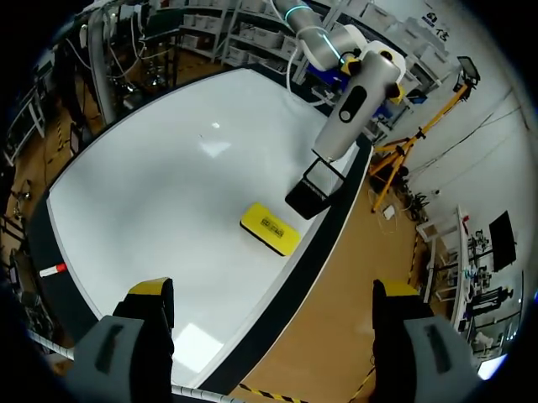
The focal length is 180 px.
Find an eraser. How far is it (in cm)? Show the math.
Pixel: (269, 229)
Endpoints: (245, 210), (295, 248)
Apparent size = √((295 − 245)² + (248 − 210)²) = 63 px
Actual size ≈ 11.3 cm
Distance from the camera = focal length × actual size ÷ apparent size = 180 × 11.3 ÷ 63 = 32.3 cm
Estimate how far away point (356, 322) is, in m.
1.088
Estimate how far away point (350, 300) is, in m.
1.164
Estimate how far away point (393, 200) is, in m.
1.848
